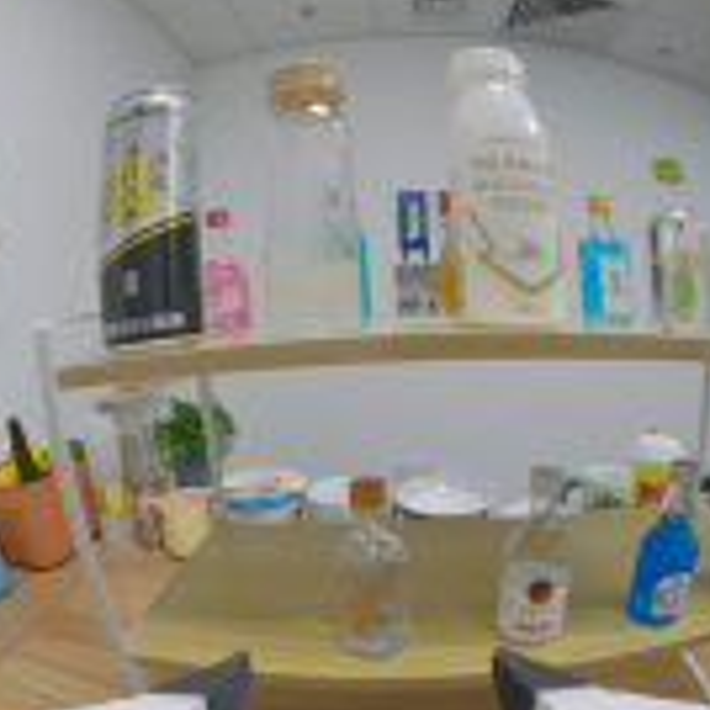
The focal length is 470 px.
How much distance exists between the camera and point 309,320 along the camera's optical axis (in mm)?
202

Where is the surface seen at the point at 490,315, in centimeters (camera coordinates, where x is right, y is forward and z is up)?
(5.7, 19.2, 1.8)

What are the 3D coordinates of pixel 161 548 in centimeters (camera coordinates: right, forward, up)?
(-31.7, 65.6, -30.2)

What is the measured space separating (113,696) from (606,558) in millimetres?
473

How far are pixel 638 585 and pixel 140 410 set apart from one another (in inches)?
63.40

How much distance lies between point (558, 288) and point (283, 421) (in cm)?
193.6

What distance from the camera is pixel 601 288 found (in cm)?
28.4

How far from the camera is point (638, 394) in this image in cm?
189.4

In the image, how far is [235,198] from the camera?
200.7cm

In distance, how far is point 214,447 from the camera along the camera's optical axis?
39.3 centimetres

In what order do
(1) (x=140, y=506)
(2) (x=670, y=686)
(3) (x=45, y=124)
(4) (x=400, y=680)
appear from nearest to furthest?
(4) (x=400, y=680), (2) (x=670, y=686), (1) (x=140, y=506), (3) (x=45, y=124)

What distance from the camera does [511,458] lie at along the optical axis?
6.462ft

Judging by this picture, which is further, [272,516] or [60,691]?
[272,516]

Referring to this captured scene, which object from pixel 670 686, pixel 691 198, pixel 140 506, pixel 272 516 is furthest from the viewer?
pixel 691 198

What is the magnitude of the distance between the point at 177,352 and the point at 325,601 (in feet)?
0.618

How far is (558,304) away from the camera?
189 millimetres

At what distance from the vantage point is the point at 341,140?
0.203 metres

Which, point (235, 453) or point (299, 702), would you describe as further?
point (235, 453)

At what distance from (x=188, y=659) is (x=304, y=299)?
0.673ft

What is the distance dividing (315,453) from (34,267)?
1427mm

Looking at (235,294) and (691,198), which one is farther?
(691,198)

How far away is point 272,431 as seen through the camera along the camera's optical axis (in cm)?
205.9

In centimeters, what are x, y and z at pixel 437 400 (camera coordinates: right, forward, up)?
(35.6, 198.4, -19.0)
